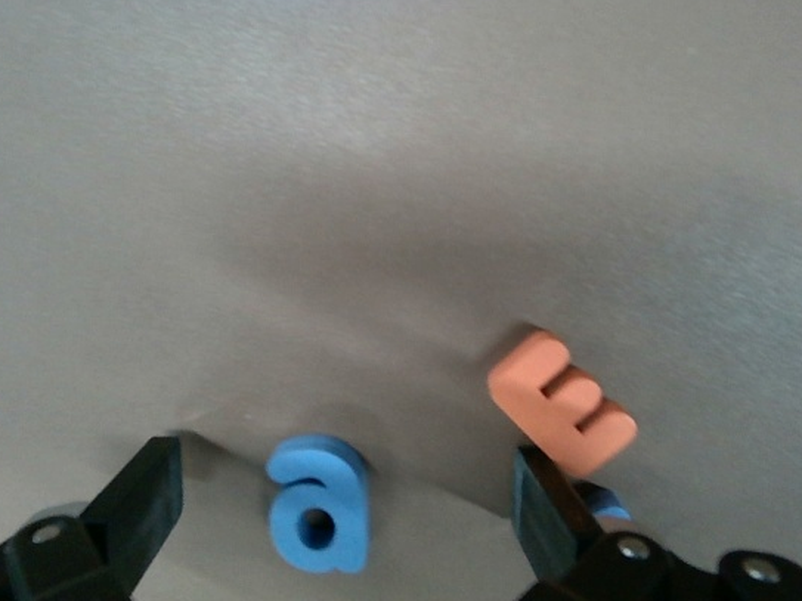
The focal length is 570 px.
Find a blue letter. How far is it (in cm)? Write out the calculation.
Position in the image: (319, 508)
Edges: (315, 434), (321, 571)
Size in the image = sqrt((321 - 315)^2 + (571 - 434)^2) = 137 px
Actual size ≈ 3.6 cm
Depth = focal length * actual size / size in the image = 570 * 3.6 / 137 = 15.0 cm
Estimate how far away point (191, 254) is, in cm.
14.1
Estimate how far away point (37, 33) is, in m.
0.14
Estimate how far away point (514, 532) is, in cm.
14.5
